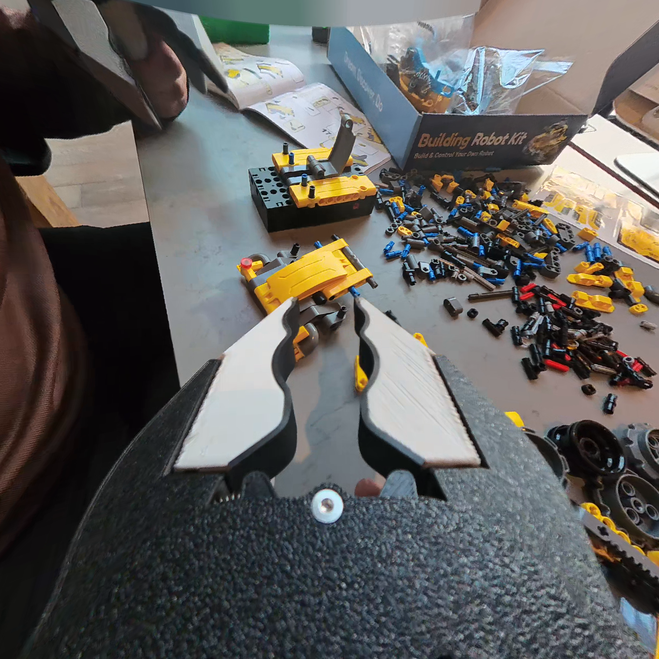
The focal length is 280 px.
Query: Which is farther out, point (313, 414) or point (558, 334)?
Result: Point (558, 334).
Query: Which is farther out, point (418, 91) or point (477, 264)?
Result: Point (418, 91).
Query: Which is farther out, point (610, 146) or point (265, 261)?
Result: Point (610, 146).
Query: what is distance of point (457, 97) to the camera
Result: 15.2 inches.
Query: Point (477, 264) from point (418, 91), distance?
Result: 10.7 inches.
